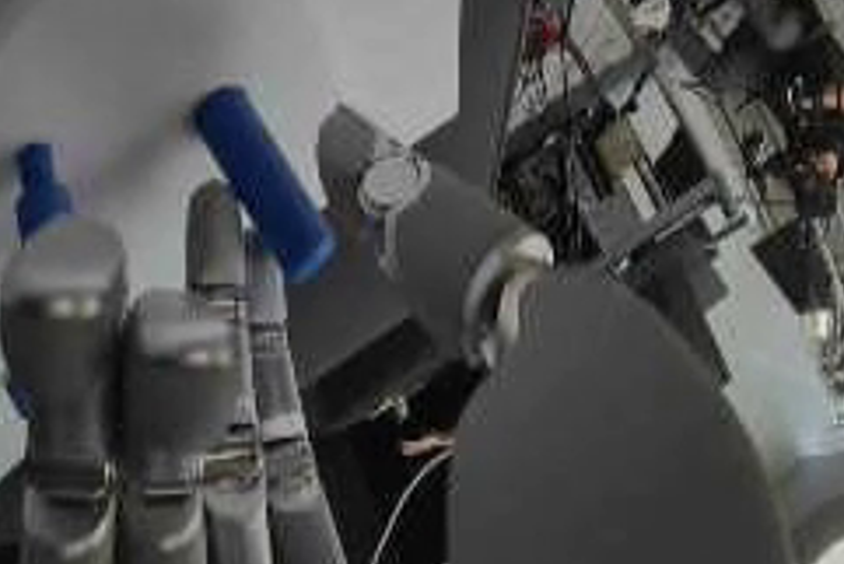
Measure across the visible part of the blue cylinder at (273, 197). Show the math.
True size ≈ 4.9 cm
Opposite edges: (209, 97), (318, 268)
Size in pixels = √((318 − 209)² + (268 − 97)²) = 203 px
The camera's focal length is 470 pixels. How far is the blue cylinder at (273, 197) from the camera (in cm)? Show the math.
Depth = focal length × true size / size in pixels = 470 × 4.9 / 203 = 11.3 cm
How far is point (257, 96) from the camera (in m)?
0.13
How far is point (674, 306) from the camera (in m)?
1.14
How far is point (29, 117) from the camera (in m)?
0.09
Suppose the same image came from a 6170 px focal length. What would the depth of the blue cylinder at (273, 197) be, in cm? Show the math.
Depth = focal length × true size / size in pixels = 6170 × 4.9 / 203 = 148.9 cm
